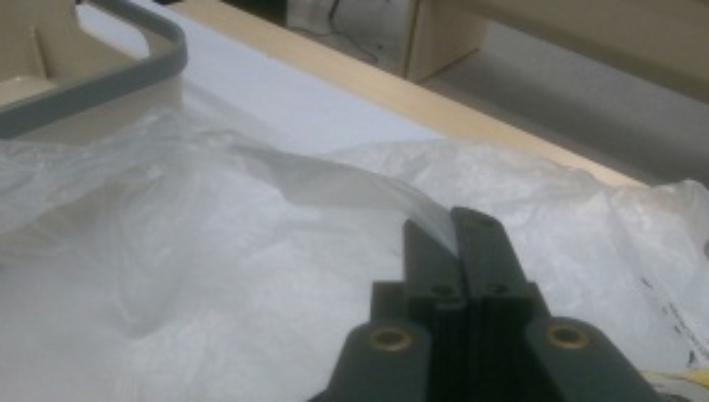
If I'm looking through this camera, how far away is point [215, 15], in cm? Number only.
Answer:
61.7
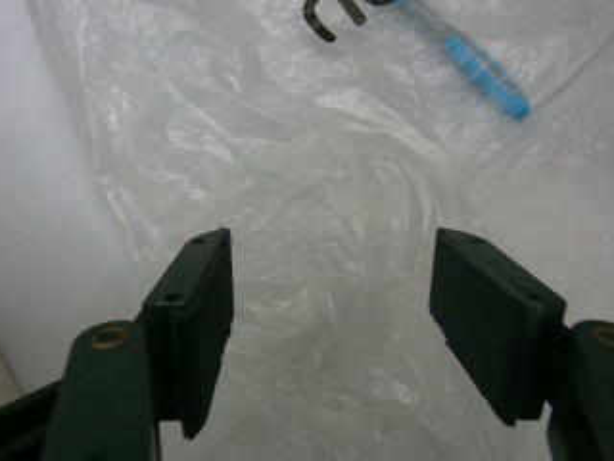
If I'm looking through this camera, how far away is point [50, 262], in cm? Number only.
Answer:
17.0
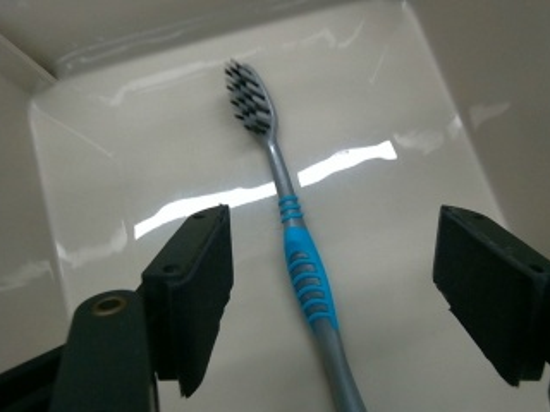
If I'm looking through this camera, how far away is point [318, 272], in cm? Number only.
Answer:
13.6
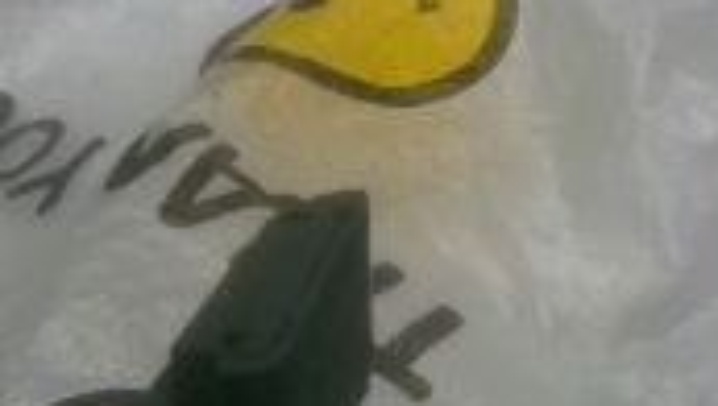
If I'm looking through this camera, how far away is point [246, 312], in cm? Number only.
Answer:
7.9
